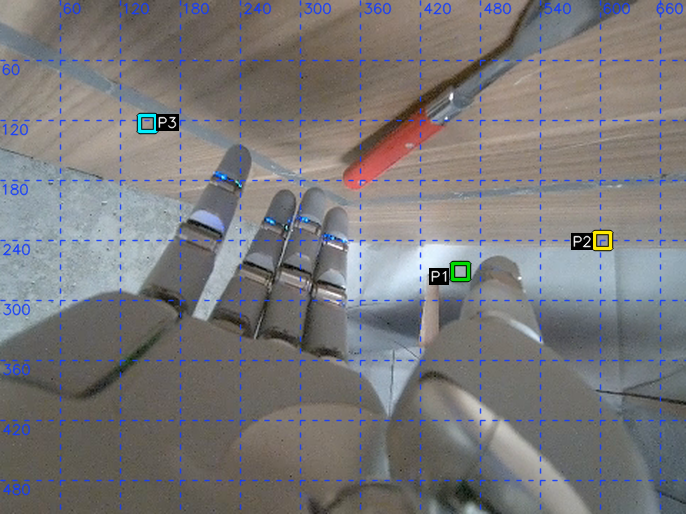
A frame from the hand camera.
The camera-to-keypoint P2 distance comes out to 380 mm.
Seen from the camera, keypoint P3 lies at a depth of 196 mm.
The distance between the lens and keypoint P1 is 521 mm.
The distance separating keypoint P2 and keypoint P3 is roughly 464 mm.
